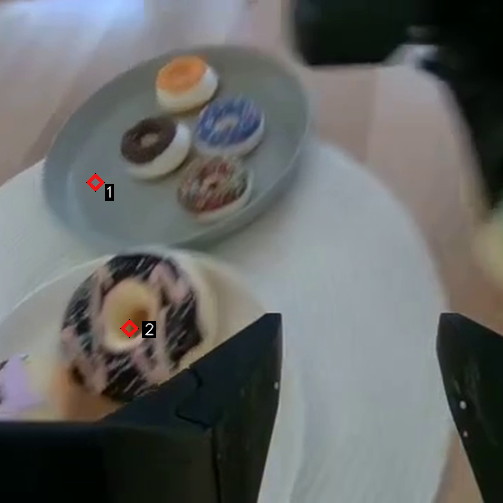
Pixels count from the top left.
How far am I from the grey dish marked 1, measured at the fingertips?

285 mm

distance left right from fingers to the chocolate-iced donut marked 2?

left by 102 mm

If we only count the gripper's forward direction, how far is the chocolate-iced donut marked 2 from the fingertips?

109 mm

